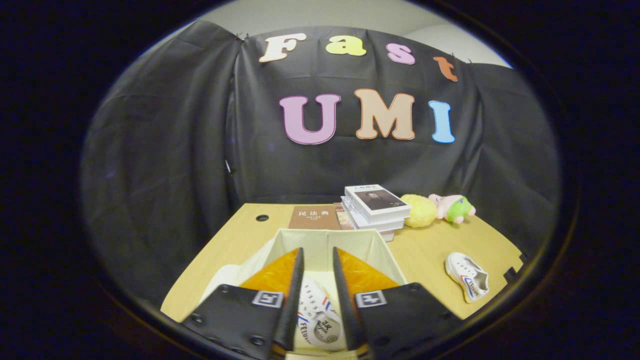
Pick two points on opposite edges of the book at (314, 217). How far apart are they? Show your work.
Real size ≈ 17.5 cm
Edges: (291, 217), (336, 217)
Apparent size = 336 - 291 = 45 px
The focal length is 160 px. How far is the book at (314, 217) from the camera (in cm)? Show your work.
Distance = focal length × real size / apparent size = 160 × 17.5 / 45 = 62.2 cm
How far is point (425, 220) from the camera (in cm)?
50.0
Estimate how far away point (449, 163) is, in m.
0.767
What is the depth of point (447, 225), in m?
0.492
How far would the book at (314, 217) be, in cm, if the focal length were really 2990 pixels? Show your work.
Distance = focal length × real size / apparent size = 2990 × 17.5 / 45 = 1162.8 cm
